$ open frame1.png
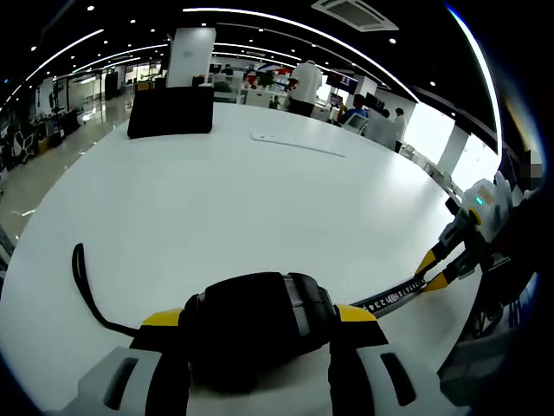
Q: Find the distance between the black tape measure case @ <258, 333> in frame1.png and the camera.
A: 6.3 centimetres.
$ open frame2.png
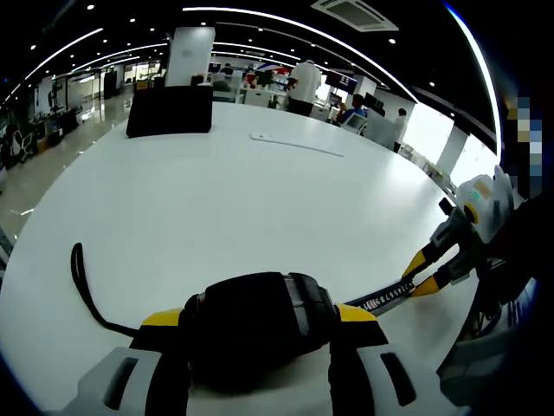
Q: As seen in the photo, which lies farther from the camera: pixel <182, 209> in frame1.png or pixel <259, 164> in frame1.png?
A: Pixel <259, 164> in frame1.png.
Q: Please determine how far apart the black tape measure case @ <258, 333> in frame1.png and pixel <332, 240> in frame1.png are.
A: 18.2 centimetres.
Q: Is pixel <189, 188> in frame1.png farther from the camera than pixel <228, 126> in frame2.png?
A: Nope.
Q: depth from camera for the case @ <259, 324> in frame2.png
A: 6.3 centimetres.
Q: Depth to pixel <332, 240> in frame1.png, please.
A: 22.2 centimetres.
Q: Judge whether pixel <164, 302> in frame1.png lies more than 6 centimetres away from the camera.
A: Yep.
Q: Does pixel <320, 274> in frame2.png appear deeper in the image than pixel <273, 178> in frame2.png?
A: Nope.
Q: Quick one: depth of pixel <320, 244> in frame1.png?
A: 21.3 centimetres.
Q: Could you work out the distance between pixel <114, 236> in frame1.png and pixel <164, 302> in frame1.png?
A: 10.2 centimetres.
